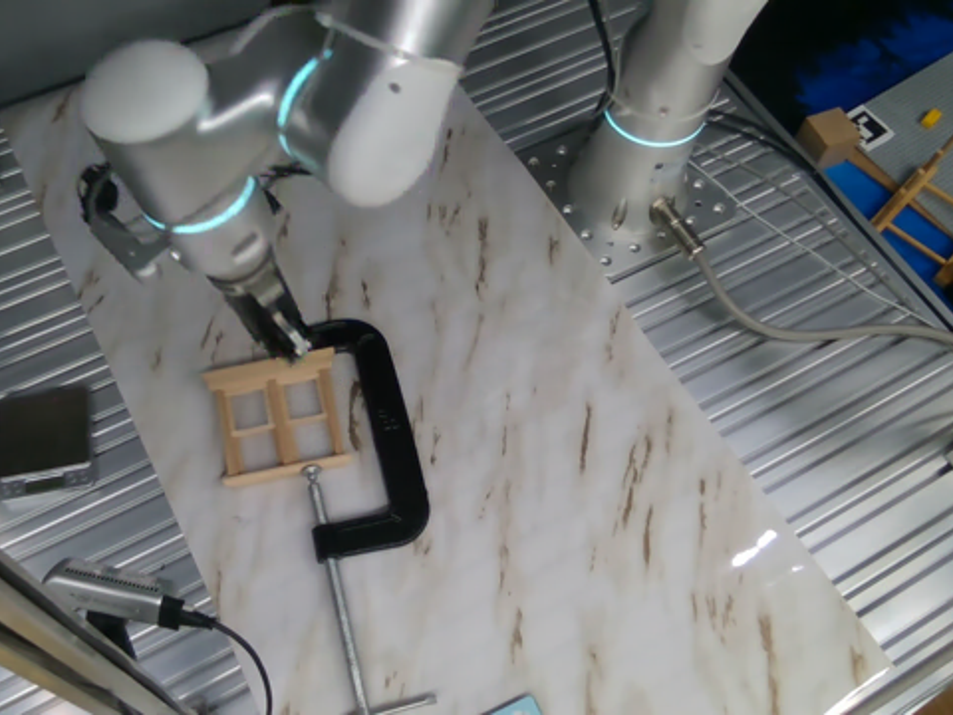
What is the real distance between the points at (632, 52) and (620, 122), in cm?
9.3
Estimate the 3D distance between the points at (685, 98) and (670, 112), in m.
0.025
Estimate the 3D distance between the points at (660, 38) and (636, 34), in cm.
4.1
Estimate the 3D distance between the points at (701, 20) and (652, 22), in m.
0.072
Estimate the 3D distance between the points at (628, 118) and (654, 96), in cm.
5.1
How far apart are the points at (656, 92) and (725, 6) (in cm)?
13.8
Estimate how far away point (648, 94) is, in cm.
101.5
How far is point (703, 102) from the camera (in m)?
1.028
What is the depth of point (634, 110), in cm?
104.4
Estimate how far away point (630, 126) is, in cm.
106.6
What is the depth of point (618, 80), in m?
1.042
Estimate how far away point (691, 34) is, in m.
0.922
